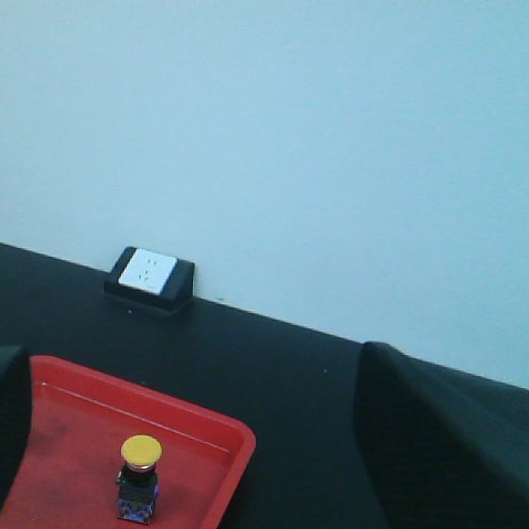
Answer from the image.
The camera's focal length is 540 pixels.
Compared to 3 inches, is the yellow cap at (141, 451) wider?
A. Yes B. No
B
